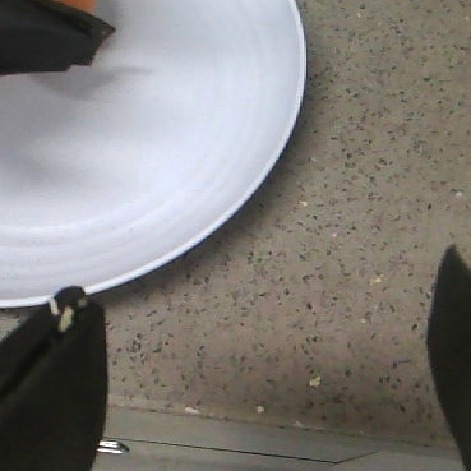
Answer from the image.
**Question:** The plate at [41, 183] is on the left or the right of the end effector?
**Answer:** For the plate at [41, 183], it's left.

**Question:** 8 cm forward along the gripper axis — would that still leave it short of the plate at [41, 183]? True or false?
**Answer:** true

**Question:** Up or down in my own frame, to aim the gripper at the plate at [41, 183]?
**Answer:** Move the gripper down.

